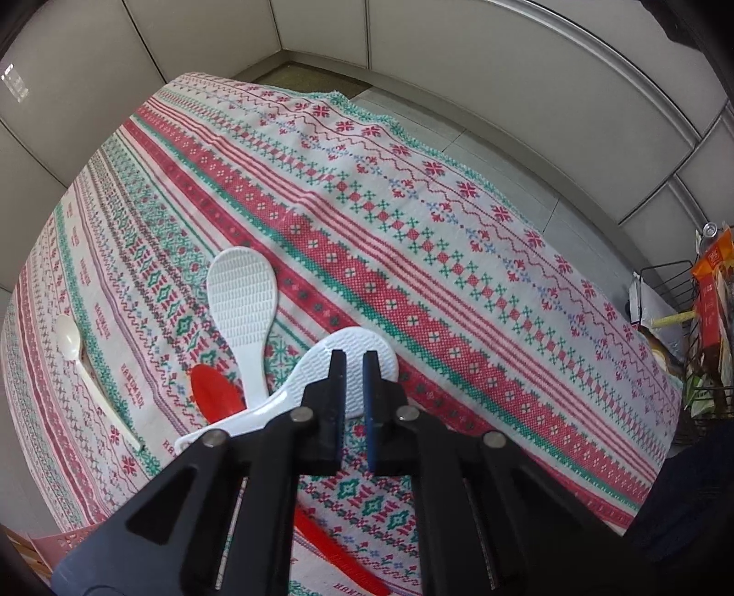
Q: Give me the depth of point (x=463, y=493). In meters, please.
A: 0.047m
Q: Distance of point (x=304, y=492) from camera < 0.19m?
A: Yep
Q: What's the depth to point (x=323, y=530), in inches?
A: 4.5in
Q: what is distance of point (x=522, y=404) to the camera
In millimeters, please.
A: 134mm
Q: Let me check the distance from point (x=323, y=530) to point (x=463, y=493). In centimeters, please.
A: 12.1cm
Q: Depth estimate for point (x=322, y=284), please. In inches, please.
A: 6.2in
